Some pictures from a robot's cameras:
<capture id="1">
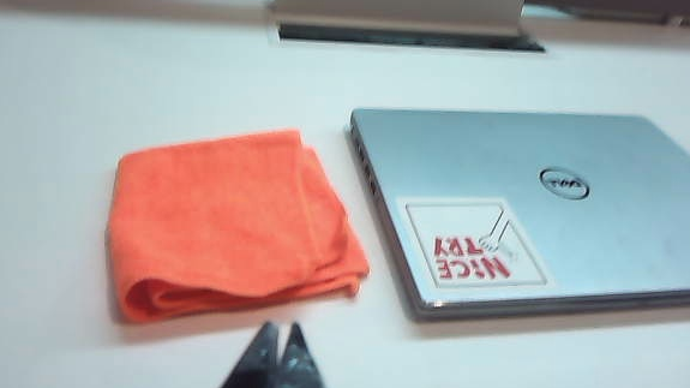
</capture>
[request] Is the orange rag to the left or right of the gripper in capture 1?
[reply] Left
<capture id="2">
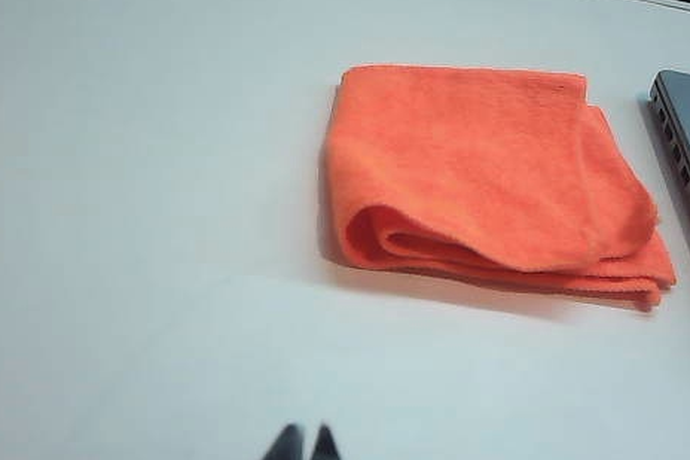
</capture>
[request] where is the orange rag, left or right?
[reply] Right
